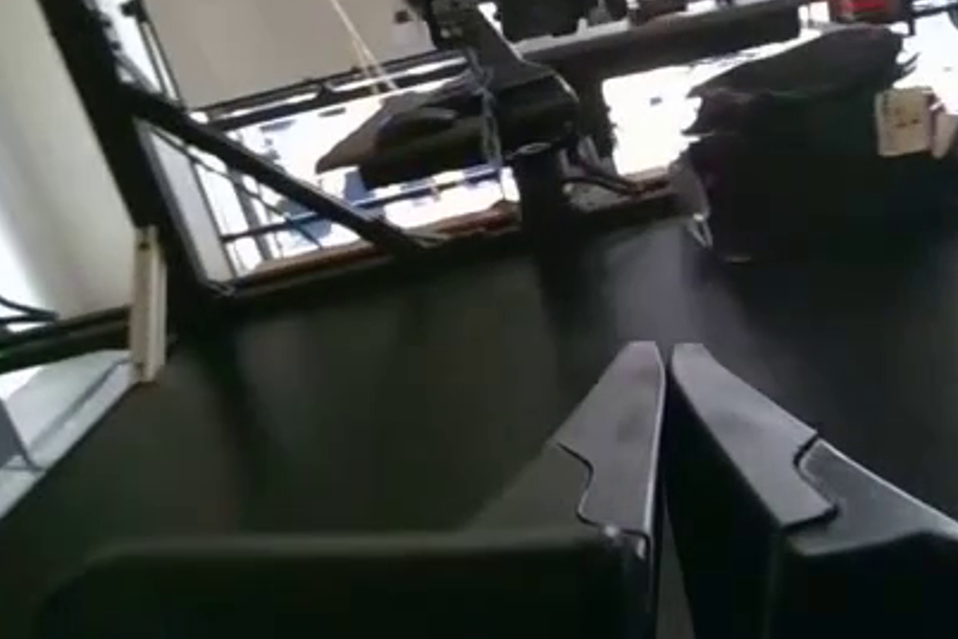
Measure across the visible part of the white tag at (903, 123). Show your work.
True size: about 4.8 cm
Opposite edges: (901, 88), (906, 153)
Size in pixels = sqrt((906 - 901)^2 + (153 - 88)^2) = 65 px
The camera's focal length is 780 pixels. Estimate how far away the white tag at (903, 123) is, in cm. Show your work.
Depth = focal length * true size / size in pixels = 780 * 4.8 / 65 = 57.6 cm
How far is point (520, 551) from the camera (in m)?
0.04
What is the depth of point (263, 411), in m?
0.55
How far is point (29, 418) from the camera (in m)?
2.44
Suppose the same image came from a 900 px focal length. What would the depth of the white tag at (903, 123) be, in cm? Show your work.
Depth = focal length * true size / size in pixels = 900 * 4.8 / 65 = 66.5 cm
